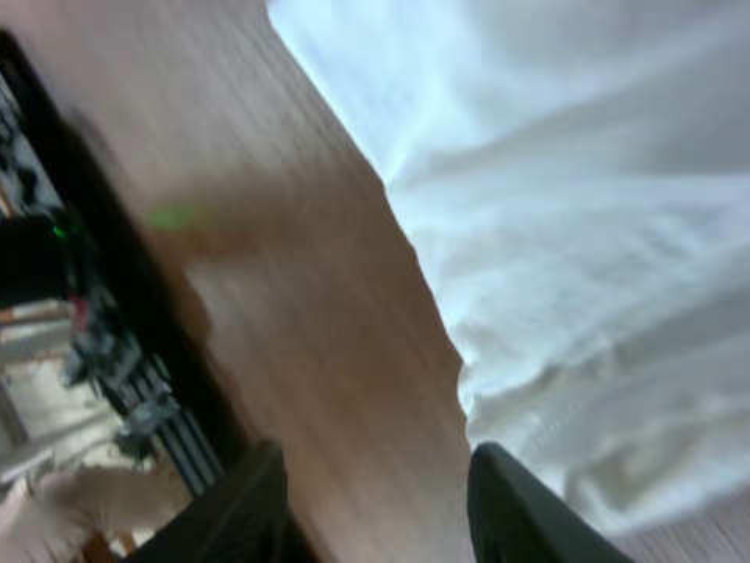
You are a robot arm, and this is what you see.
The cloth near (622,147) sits 5 in from the gripper's fingertips.
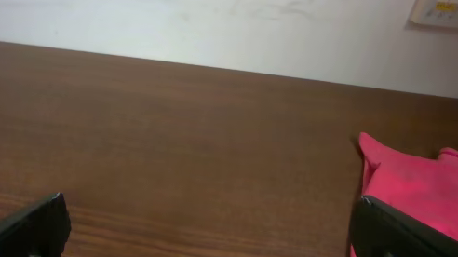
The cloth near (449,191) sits 15 in from the gripper's fingertips.
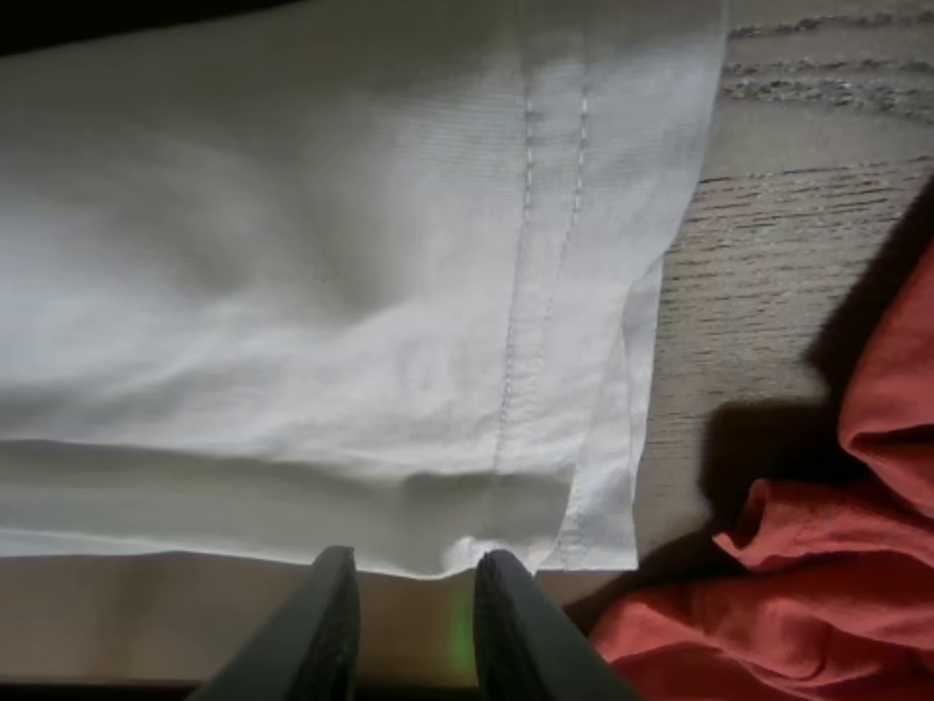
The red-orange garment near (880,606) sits 5 in from the gripper's fingertips.
